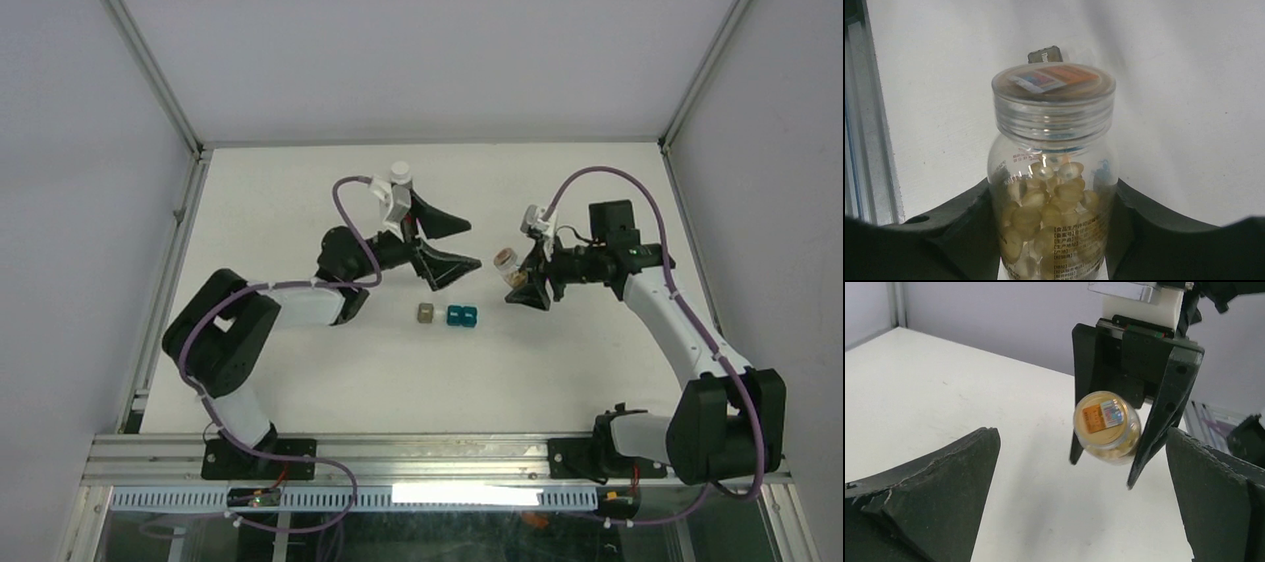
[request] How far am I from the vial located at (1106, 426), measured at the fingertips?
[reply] 5.0 cm.
